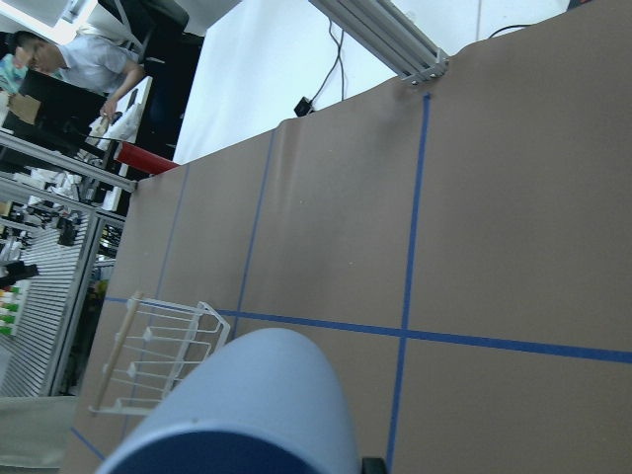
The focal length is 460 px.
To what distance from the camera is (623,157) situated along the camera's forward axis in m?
0.453

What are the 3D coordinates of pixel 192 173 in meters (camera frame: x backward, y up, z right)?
(-1.235, 0.168, -0.337)

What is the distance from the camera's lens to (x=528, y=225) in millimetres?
505

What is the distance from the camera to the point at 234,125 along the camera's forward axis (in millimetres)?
1361

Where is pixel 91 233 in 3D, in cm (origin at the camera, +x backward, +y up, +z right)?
(-199.4, 0.8, -98.5)

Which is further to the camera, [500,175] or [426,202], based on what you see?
[426,202]

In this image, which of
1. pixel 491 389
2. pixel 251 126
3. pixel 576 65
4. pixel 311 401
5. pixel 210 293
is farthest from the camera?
pixel 251 126

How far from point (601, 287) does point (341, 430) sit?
1.329 ft

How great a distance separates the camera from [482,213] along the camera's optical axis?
1.808ft

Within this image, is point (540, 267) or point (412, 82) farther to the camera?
point (412, 82)

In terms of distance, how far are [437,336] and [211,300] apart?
0.563 m

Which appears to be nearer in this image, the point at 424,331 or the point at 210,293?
the point at 424,331

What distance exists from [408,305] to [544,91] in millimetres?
306

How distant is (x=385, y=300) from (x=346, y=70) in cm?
60.8

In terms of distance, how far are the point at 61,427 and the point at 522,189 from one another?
6.185ft

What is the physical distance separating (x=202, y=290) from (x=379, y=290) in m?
0.512

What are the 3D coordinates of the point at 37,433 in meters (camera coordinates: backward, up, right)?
(-1.688, -0.737, -1.040)

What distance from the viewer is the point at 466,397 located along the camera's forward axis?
1.644ft

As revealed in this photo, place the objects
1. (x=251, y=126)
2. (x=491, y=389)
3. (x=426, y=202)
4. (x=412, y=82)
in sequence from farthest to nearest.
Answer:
(x=251, y=126) → (x=412, y=82) → (x=426, y=202) → (x=491, y=389)

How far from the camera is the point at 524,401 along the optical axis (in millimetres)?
456

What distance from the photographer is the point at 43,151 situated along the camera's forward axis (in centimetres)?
135.5

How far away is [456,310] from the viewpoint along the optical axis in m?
0.539

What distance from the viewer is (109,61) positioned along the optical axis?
256.5 cm
